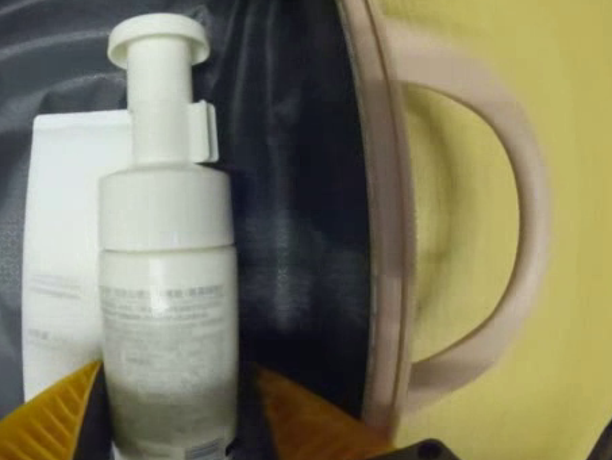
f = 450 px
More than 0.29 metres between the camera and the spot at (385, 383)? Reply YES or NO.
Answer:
NO
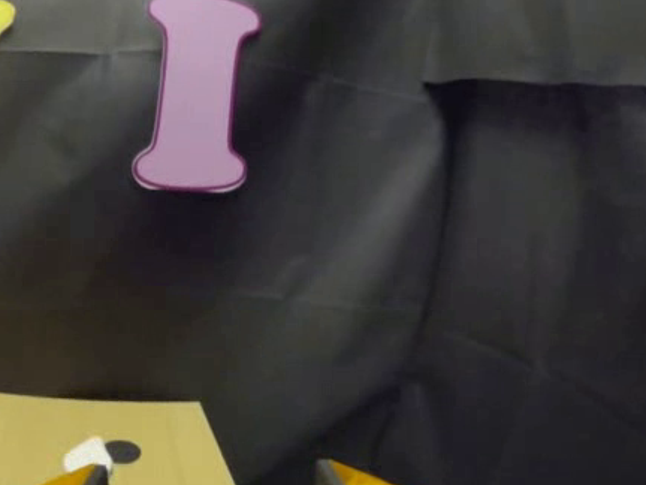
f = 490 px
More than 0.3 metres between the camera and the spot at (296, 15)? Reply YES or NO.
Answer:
YES
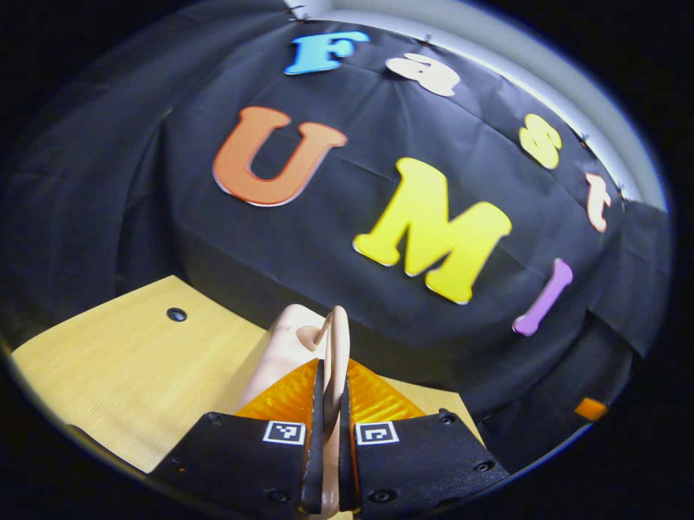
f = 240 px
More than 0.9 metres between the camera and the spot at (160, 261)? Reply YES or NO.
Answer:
NO
